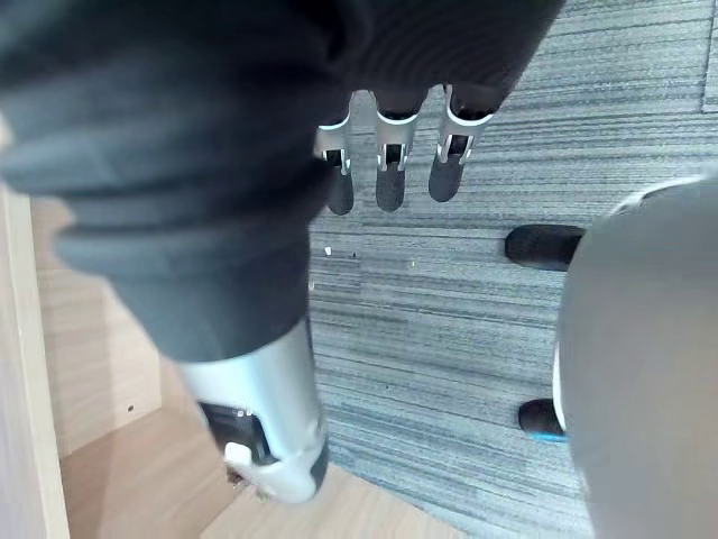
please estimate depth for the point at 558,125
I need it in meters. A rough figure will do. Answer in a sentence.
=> The range from the camera to the point at 558,125 is 0.50m.
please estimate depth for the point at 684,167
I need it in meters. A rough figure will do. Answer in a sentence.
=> The range from the camera to the point at 684,167 is 0.45m.
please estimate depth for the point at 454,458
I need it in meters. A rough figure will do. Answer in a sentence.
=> The range from the camera to the point at 454,458 is 0.63m.
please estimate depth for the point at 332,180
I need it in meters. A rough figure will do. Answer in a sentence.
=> The range from the camera to the point at 332,180 is 0.06m.
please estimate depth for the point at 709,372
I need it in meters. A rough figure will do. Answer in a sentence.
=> The range from the camera to the point at 709,372 is 0.09m.
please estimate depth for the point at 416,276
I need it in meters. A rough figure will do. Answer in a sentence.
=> The range from the camera to the point at 416,276 is 0.62m.
